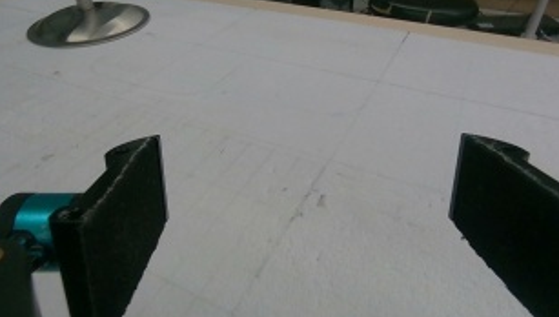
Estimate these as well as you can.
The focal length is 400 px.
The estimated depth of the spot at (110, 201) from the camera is 7.1 cm.
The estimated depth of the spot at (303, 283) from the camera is 20.2 cm.
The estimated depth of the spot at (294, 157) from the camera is 27.8 cm.
